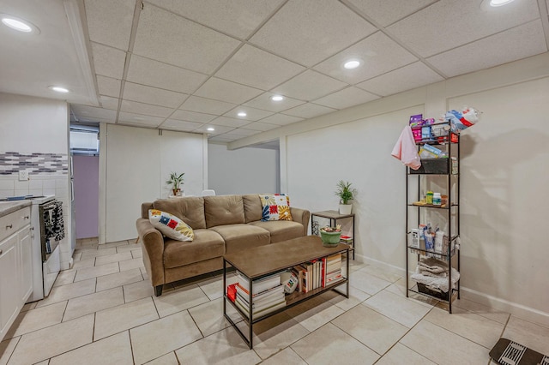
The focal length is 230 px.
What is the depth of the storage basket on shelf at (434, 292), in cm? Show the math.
Edges: (417, 286), (448, 297)
Physical size ≈ 33.6 cm
Size in pixels = √((448 − 417)² + (297 − 286)²) = 33 px
Distance from the camera = focal length × physical size ÷ size in pixels = 230 × 33.6 ÷ 33 = 234.2 cm
